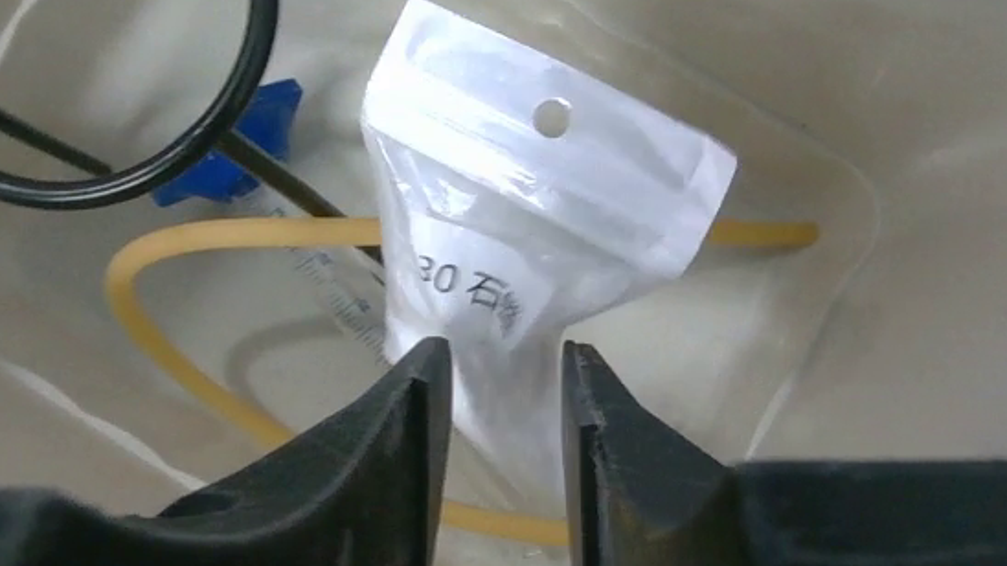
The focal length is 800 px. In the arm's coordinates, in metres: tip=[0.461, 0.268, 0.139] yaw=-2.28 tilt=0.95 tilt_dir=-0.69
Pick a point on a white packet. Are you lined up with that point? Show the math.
White packet: pixel (552, 192)
Where the gripper would land, going straight down: (506, 362)
Offset right in the picture ≈ 0.009 m
Offset up in the picture ≈ 0.030 m
Picture right, in the arm's axes = (cos(yaw), sin(yaw)) = (cos(-2.28), sin(-2.28)) = (-0.651, -0.759)
Picture up, in the arm's axes = (-sin(yaw), cos(yaw)) = (0.759, -0.651)
Move = offset right × picture right + offset up × picture up = 0.009 × (-0.651, -0.759) + 0.030 × (0.759, -0.651) = (0.017, -0.026) m
New position = tip + move = (0.461, 0.268) + (0.017, -0.026) = (0.478, 0.242) m
Length of the move = √(0.017² + (-0.026)²) = 0.031 m
Lined up (within 0.02 m)? 0.031 ≥ 0.02, so no
